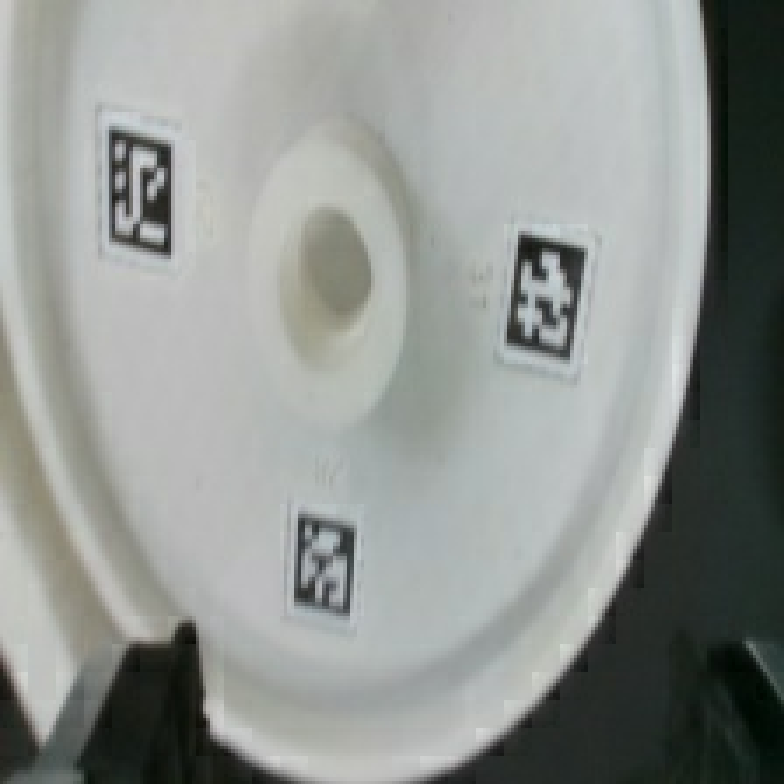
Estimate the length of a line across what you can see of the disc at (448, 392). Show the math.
True span ≈ 20.4 cm
Opposite edges: (22, 392), (680, 392)
Span in pixels = 680 - 22 = 658 px
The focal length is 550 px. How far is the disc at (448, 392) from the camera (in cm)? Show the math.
Distance from the camera = focal length * true span / span in pixels = 550 * 20.4 / 658 = 17.1 cm
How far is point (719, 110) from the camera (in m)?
0.159
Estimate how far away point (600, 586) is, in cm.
18.0
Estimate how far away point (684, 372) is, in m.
0.168
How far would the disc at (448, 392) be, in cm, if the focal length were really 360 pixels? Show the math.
Distance from the camera = focal length * true span / span in pixels = 360 * 20.4 / 658 = 11.2 cm
